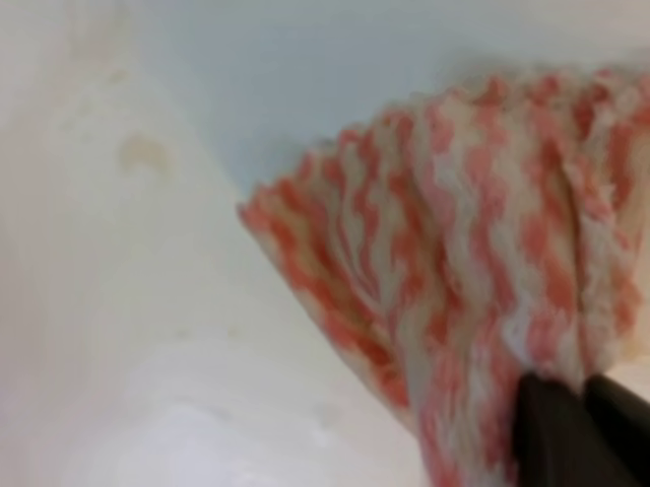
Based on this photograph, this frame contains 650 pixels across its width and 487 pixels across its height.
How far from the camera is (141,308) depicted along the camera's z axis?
9.04 inches

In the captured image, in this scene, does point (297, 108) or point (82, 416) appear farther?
point (82, 416)

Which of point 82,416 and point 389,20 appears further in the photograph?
point 82,416

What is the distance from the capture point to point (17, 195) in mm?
245

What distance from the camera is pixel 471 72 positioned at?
0.190 m

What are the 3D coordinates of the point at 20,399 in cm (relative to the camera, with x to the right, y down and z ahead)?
(-12.1, 5.7, 25.8)

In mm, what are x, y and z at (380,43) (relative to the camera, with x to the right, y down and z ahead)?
(20, -67, 191)

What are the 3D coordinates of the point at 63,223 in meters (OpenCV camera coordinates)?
(-0.096, -0.015, 0.238)

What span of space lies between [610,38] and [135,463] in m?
0.217

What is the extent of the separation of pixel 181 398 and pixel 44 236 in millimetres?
84

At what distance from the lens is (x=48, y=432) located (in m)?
0.255

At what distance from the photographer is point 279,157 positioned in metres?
0.200

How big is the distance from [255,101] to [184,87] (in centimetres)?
2.7

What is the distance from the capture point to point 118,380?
23.8cm

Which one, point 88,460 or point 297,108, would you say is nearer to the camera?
point 297,108

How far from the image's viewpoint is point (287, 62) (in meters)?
0.196

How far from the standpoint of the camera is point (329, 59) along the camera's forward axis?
193 millimetres

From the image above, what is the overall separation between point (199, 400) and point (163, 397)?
16 millimetres

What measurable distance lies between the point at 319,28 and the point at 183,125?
0.186ft

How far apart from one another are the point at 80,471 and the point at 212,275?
0.342ft

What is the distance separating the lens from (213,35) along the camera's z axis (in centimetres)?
20.4
